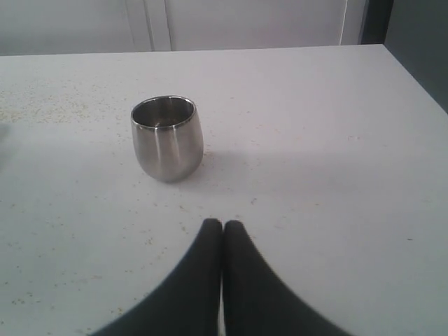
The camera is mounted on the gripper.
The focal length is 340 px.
the cup @ [167, 138] range from camera (inches): 13.9
camera range to the spot at [233, 98] (inches): 21.3
the spot at [134, 15] depth (from camera) (inches): 31.7
camera range to the spot at [366, 143] (inches): 16.8
the spot at [34, 302] depth estimate (inches): 11.2
the spot at [98, 133] depth estimate (inches): 19.0
the spot at [442, 161] minus the spot at [361, 293] depth (inches): 4.7
straight-line distance the cup @ [167, 138] to the spot at [98, 133] (inches): 6.9
